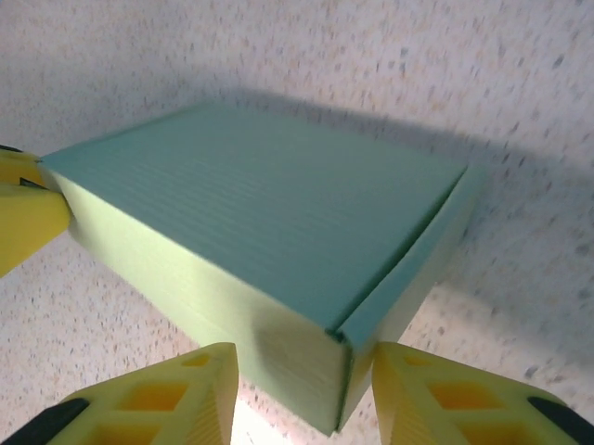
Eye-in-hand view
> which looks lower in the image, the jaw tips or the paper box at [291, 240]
the jaw tips
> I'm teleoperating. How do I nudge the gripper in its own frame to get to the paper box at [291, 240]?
left: 3 mm, then up: 25 mm, then forward: 19 mm
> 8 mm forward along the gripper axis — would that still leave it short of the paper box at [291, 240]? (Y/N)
Y
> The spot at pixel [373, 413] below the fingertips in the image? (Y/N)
Y
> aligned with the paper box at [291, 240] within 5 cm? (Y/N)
Y
